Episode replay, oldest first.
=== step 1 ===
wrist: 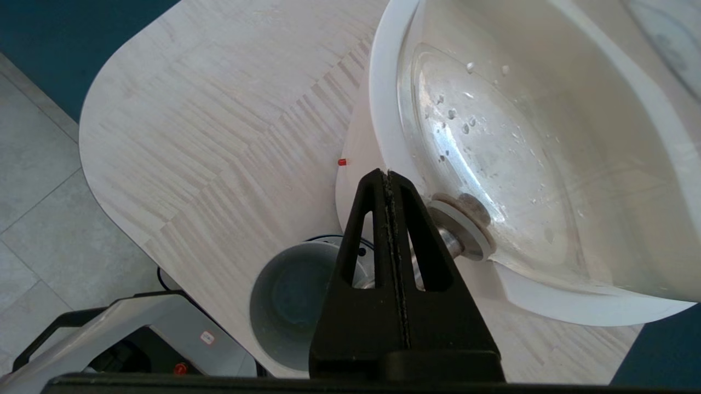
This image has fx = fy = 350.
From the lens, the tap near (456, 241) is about 14.8 centimetres away.
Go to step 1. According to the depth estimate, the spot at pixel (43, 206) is 115.7 centimetres from the camera.
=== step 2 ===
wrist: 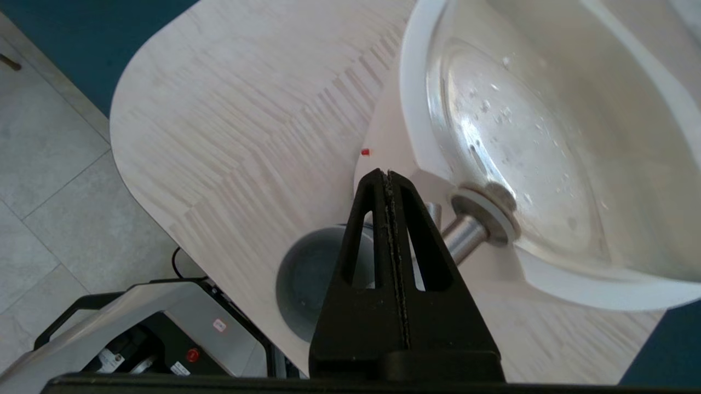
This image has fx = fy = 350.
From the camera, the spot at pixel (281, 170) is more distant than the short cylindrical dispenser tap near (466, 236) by 25.6 centimetres.
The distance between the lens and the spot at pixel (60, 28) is 79.4 centimetres.
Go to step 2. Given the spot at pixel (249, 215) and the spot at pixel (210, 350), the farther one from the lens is the spot at pixel (210, 350).
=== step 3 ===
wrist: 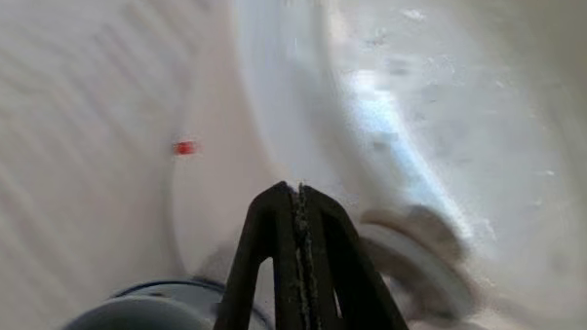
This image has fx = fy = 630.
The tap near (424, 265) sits 13.2 centimetres from the camera.
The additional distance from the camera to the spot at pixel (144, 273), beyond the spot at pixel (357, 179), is 23.0 centimetres.
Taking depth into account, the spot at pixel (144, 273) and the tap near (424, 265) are 27.0 centimetres apart.
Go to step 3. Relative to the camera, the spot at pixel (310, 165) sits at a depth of 13.9 centimetres.
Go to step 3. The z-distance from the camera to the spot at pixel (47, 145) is 38.2 centimetres.
